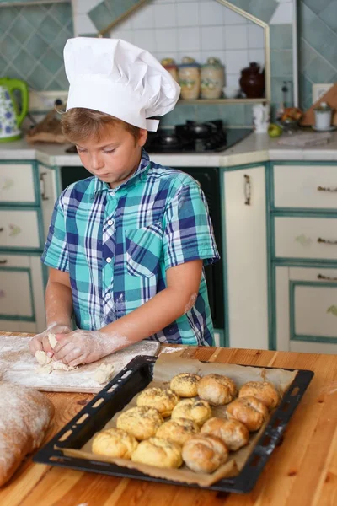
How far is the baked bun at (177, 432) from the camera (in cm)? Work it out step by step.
Endpoints: (155, 435), (199, 427)
Physical size ≈ 6.2 cm
Size in the image = √((199 − 155)² + (435 − 427)²) = 45 px
Focal length ≈ 750 px
Distance = focal length × physical size / size in the image = 750 × 6.2 / 45 = 103.3 cm
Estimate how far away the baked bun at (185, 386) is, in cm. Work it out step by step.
Endpoints: (169, 384), (198, 384)
Physical size ≈ 4.5 cm
Size in the image = 198 − 169 = 29 px
Distance = focal length × physical size / size in the image = 750 × 4.5 / 29 = 116.4 cm
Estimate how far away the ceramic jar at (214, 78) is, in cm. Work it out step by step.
Endpoints: (212, 57), (212, 99)
Physical size ≈ 18.5 cm
Size in the image = 99 − 57 = 42 px
Distance = focal length × physical size / size in the image = 750 × 18.5 / 42 = 330.4 cm
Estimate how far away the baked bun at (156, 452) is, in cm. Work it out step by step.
Endpoints: (133, 451), (182, 462)
Physical size ≈ 6.6 cm
Size in the image = √((182 − 133)² + (462 − 451)²) = 50 px
Distance = focal length × physical size / size in the image = 750 × 6.6 / 50 = 99.0 cm
